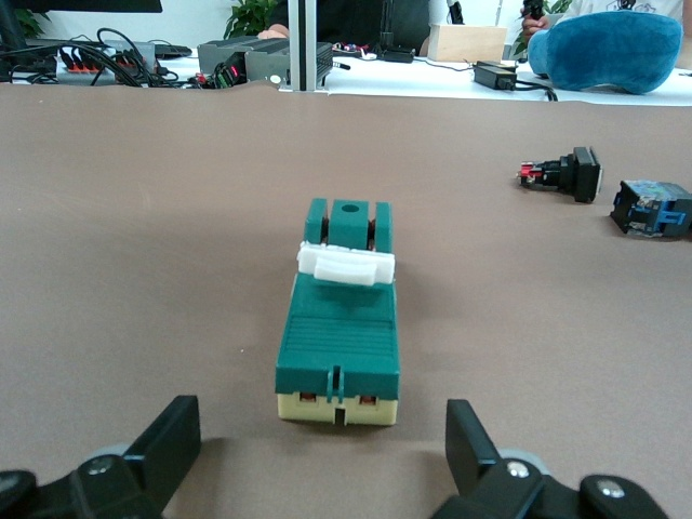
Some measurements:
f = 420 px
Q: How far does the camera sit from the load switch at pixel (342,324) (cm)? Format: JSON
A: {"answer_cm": 16.1}
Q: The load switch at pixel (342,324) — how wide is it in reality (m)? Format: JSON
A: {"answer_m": 0.043}
